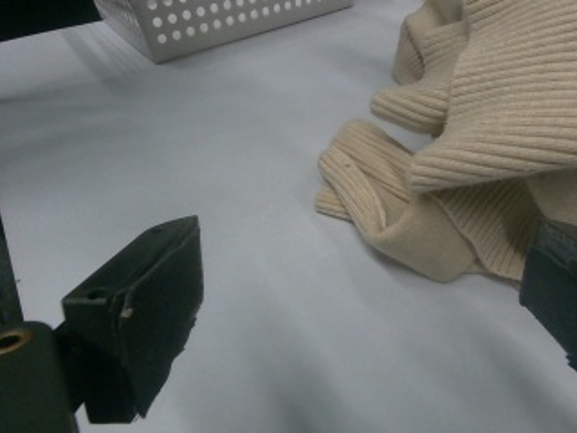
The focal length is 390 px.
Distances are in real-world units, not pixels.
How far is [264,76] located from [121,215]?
19.7cm

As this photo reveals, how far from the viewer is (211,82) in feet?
1.227

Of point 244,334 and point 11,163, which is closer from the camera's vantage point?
point 244,334

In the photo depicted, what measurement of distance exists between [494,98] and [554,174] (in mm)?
37

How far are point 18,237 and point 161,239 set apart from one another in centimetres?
20.6

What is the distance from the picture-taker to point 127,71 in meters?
0.413

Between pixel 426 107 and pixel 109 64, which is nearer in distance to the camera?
pixel 426 107

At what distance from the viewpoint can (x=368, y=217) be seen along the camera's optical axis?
0.187 m

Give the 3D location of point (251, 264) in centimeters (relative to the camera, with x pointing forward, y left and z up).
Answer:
(21.1, 1.9, -2.5)

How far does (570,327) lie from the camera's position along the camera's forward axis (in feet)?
0.224

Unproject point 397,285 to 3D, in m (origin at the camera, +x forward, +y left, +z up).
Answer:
(0.191, -0.054, -0.035)

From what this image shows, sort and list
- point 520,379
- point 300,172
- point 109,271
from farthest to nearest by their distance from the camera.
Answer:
point 300,172, point 520,379, point 109,271

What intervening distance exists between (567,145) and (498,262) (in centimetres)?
7.4

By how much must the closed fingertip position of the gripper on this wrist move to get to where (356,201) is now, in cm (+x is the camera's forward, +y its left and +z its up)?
(8.5, -1.6, 1.4)

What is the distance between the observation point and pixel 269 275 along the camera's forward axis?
0.672 feet

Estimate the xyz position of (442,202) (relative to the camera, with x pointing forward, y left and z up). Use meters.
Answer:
(0.166, -0.067, 0.006)

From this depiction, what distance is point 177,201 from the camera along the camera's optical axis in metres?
0.254

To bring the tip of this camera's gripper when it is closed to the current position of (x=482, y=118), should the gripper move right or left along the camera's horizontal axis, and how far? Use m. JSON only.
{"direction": "right", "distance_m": 0.053}

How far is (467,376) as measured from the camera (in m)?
0.156

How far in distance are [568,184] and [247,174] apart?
0.608 feet

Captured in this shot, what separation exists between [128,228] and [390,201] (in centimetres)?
15.3

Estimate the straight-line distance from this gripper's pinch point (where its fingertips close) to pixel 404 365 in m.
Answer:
0.082

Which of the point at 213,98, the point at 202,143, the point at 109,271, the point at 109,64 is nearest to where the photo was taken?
the point at 109,271

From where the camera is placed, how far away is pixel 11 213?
0.860ft

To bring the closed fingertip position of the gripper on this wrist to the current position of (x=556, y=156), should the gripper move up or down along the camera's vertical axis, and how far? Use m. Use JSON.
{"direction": "up", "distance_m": 0.026}

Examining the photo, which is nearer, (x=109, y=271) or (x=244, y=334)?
(x=109, y=271)

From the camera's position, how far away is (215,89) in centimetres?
36.3
